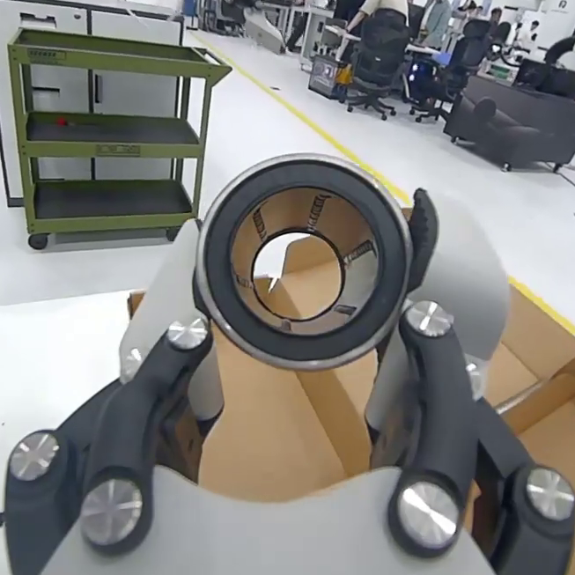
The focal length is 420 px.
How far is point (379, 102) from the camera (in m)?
3.80
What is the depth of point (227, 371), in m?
0.55
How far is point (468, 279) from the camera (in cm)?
8.8
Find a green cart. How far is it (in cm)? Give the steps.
Location: (54, 203)
Endpoints: (117, 39), (132, 229)
Size in pixels = √((132 − 117)² + (229 − 39)²) = 191 px
Actual size ≈ 70.1 cm
Depth = focal length × actual size / size in pixels = 420 × 70.1 / 191 = 154.1 cm
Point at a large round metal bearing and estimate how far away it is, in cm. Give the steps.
Location: (324, 197)
Endpoints: (287, 368), (319, 157)
Size in pixels = √((319 − 287)² + (368 − 157)²) = 213 px
Actual size ≈ 4.9 cm
Depth = focal length × actual size / size in pixels = 420 × 4.9 / 213 = 9.7 cm
